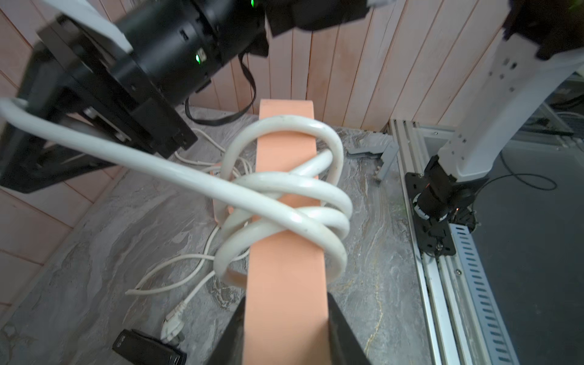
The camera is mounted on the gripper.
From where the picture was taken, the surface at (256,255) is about 0.080 metres away.
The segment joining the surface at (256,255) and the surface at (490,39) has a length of 0.717 metres.
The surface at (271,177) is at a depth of 0.078 metres.
